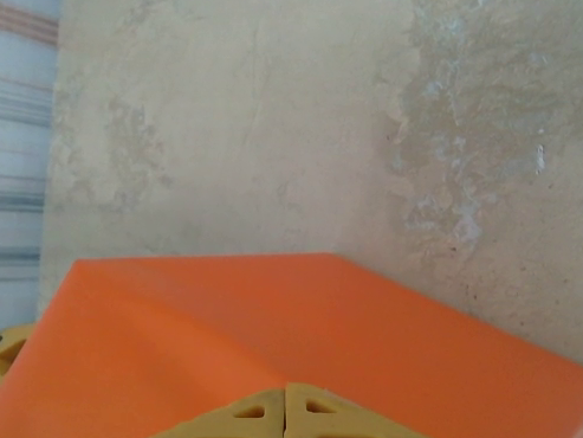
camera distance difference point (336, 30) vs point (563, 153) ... 8.4 centimeters.
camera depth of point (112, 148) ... 46.7 centimeters.
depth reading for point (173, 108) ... 39.6 centimeters.
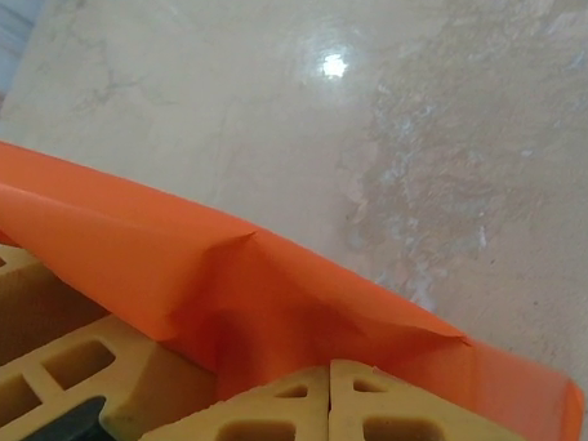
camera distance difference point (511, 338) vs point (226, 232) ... 13.6 centimeters.
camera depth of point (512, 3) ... 26.6 centimeters.
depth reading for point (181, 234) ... 8.3 centimeters.
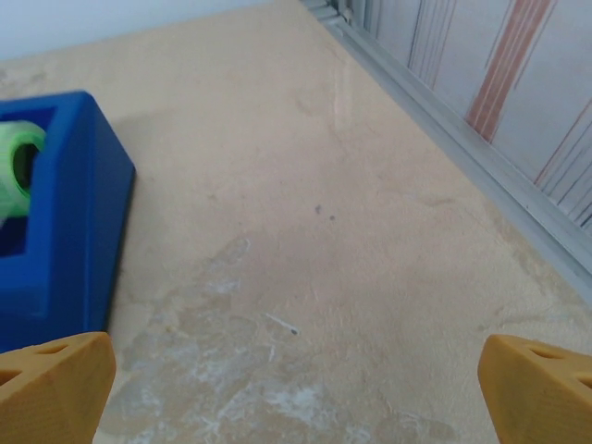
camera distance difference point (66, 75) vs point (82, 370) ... 26.2 centimeters.
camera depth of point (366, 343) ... 17.8 centimeters.
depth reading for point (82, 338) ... 8.7 centimeters.
